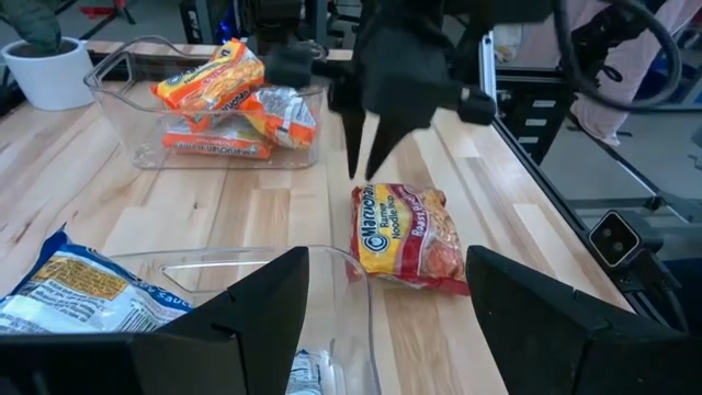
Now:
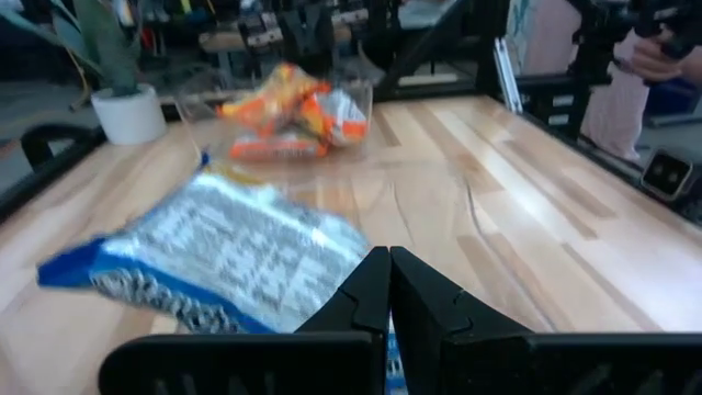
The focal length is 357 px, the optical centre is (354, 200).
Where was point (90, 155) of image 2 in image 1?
[6, 118]
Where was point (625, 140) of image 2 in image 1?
[608, 125]
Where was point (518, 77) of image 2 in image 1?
[502, 69]
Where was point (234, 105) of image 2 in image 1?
[169, 86]
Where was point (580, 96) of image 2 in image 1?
[563, 102]
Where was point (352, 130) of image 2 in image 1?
[299, 135]
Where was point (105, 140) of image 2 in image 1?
[25, 101]
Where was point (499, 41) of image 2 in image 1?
[487, 34]
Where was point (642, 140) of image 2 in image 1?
[625, 128]
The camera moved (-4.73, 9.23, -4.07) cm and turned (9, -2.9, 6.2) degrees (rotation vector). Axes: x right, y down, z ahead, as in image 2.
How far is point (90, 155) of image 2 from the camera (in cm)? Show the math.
In image 1: (6, 118)
Lens distortion: small
Corrected for the turn = (6, 118) rotated by (-9, 2.9, -6.2) degrees = (41, 212)
Shift in y = 212 - 155 = 57 px
Pixels from centre = 212 - 200 = 12 px
Depth = (focal length * move down - pixels from centre * move ahead) / shift = (357 * 9.23 - 12 * (-4.07)) / 57 = (3295.11 - (-48.84)) / 57 = 3343.95 / 57 = 58.7 cm
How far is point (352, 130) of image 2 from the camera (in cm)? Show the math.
In image 1: (299, 135)
Lens distortion: small
Corrected for the turn = (299, 135) rotated by (-9, 2.9, -6.2) degrees = (314, 197)
Shift in y = 197 - 130 = 67 px
Pixels from centre = 197 - 200 = -3 px
Depth = (focal length * move down - pixels from centre * move ahead) / shift = (357 * 9.23 - (-3) * (-4.07)) / 67 = (3295.11 - 12.21) / 67 = 3282.9 / 67 = 49.0 cm
